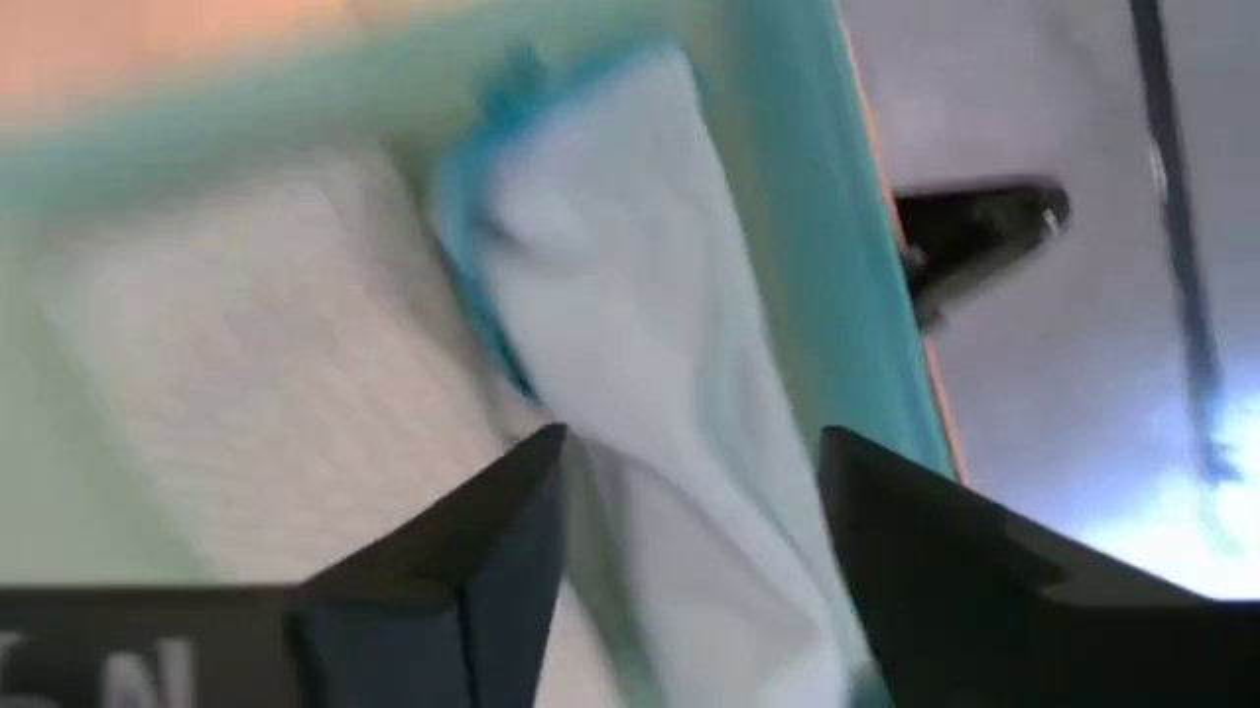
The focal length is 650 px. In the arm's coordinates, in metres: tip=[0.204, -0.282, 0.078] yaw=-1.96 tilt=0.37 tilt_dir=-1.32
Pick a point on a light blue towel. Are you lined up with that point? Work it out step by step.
Light blue towel: at (630, 335)
Where the gripper would land: (619, 411)
Gap right in the picture ≈ 0.004 m
Gap up in the picture ≈ 0.018 m
Picture right, in the arm's axes = (cos(yaw), sin(yaw)) = (cos(-1.96), sin(-1.96)) = (-0.379, -0.925)
Picture up, in the arm's axes = (-sin(yaw), cos(yaw)) = (0.925, -0.379)
Move = gap right · picture right + gap up · picture up = 0.004 · (-0.379, -0.925) + 0.018 · (0.925, -0.379) = (0.015, -0.011) m
Goal = tip + move = (0.204, -0.282) + (0.015, -0.011) = (0.219, -0.293) m
Length of the move = √(0.015² + (-0.011)²) = 0.019 m
Lined up (within 0.02 m)? 0.019 < 0.02, so yes
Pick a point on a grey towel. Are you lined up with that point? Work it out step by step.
Grey towel: at (239, 415)
Where the gripper would land: (619, 411)
Gap right in the picture ≈ -0.081 m
Gap up in the picture ≈ 0.000 m
Picture right, in the arm's axes = (cos(yaw), sin(yaw)) = (cos(-1.96), sin(-1.96)) = (-0.379, -0.925)
Picture up, in the arm's axes = (-sin(yaw), cos(yaw)) = (0.925, -0.379)
Move = gap right · picture right + gap up · picture up = -0.081 · (-0.379, -0.925) + 0.000 · (0.925, -0.379) = (0.031, 0.075) m
Goal = tip + move = (0.204, -0.282) + (0.031, 0.075) = (0.235, -0.207) m
Length of the move = √(0.031² + 0.075²) = 0.081 m
Lined up (within 0.02 m)? 0.081 ≥ 0.02, so no
